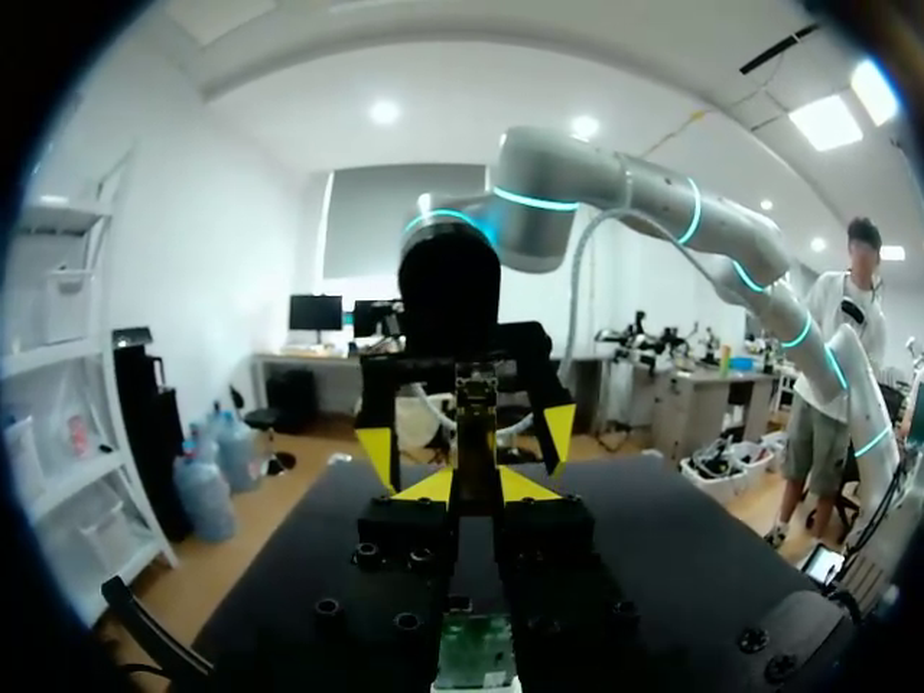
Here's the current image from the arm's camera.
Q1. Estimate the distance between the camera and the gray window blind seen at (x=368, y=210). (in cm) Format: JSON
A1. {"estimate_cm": 263.3}

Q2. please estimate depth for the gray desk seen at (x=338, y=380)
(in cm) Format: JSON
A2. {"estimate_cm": 275.8}

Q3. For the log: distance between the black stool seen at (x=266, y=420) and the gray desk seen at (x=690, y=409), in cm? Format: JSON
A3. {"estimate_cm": 262.3}

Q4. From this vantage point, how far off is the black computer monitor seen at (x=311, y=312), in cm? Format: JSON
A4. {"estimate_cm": 257.8}

